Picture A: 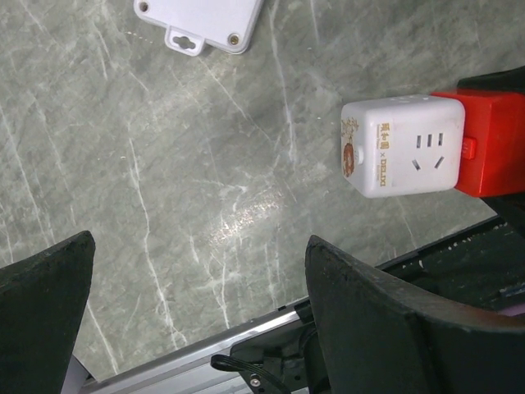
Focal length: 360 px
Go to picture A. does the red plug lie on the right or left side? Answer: right
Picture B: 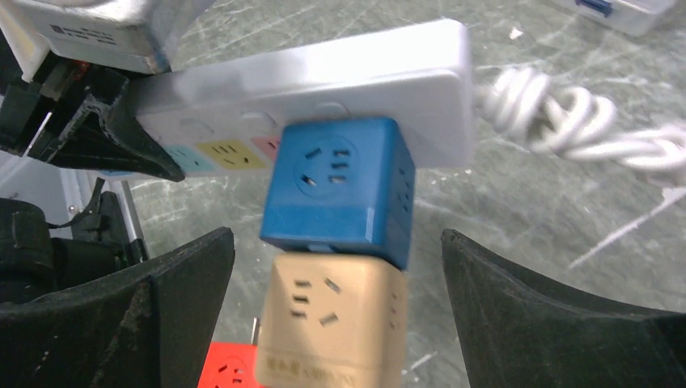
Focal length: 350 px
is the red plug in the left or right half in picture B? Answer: left
